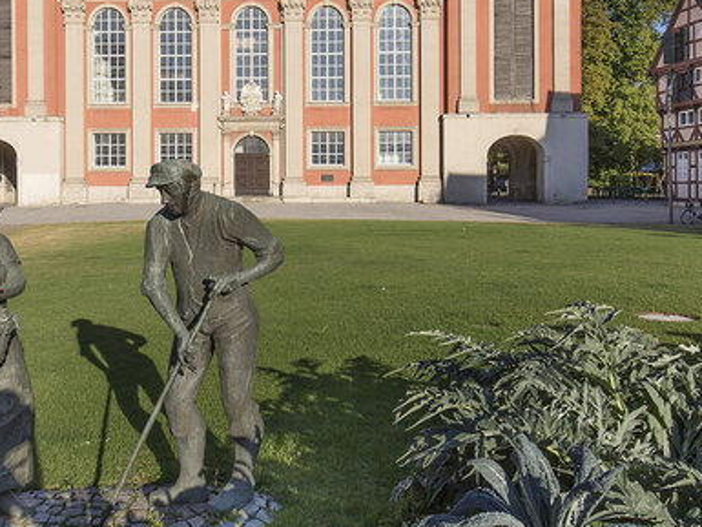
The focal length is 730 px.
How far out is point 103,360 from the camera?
783 centimetres

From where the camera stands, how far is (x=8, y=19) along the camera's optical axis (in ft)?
120

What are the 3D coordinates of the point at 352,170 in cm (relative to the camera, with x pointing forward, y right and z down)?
(3887, -2, -506)

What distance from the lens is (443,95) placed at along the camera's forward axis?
3926 centimetres

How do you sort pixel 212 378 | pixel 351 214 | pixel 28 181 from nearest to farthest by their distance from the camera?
pixel 212 378 → pixel 351 214 → pixel 28 181

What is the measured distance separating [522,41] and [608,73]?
15925 mm

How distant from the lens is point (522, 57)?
38769mm

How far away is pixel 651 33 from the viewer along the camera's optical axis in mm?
53693

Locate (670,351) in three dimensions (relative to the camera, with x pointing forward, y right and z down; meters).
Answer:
(4.84, 1.99, 0.53)

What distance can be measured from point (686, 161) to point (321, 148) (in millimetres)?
19617

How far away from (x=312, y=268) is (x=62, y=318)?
5.59 metres

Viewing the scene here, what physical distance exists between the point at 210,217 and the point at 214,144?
3498 centimetres

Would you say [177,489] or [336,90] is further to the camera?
[336,90]

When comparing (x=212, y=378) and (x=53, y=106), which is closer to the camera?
(x=212, y=378)

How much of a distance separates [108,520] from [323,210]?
28.9m

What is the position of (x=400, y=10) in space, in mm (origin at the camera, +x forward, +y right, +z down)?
(38466, 2529, -13610)

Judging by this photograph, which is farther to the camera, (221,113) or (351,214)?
(221,113)

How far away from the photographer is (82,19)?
37.1 metres

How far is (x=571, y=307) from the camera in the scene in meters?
5.19

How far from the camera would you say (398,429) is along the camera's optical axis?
18.5 ft

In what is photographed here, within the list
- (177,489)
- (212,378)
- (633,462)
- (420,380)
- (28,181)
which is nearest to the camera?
(633,462)

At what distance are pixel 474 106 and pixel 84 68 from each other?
20831 mm

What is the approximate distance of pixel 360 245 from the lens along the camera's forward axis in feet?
62.4
